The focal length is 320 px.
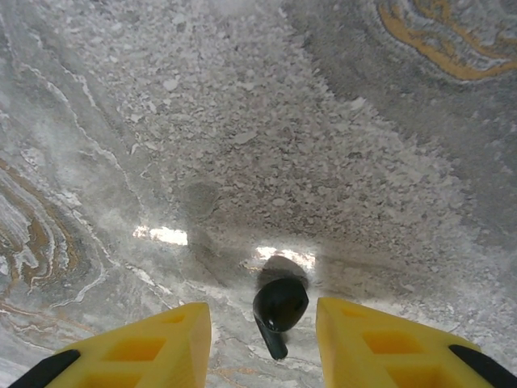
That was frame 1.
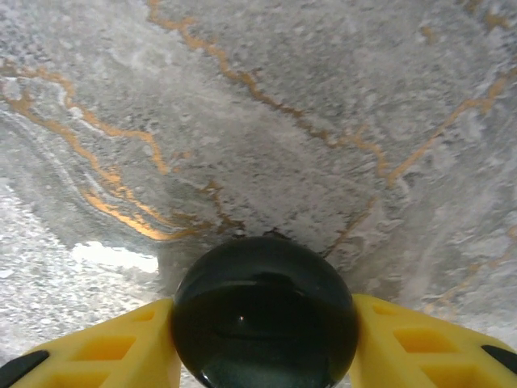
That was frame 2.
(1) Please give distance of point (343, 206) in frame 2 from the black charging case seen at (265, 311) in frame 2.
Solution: Measured point to point, point (343, 206) in frame 2 and the black charging case seen at (265, 311) in frame 2 are 3.4 cm apart.
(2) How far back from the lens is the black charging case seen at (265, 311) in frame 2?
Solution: By my estimate, the black charging case seen at (265, 311) in frame 2 is 7.5 cm from the camera.
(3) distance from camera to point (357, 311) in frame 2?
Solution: The estimated depth of point (357, 311) in frame 2 from the camera is 8.1 cm.
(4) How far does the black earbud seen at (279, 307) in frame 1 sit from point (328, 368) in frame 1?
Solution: A straight line from point (328, 368) in frame 1 to the black earbud seen at (279, 307) in frame 1 would be 2.0 cm long.
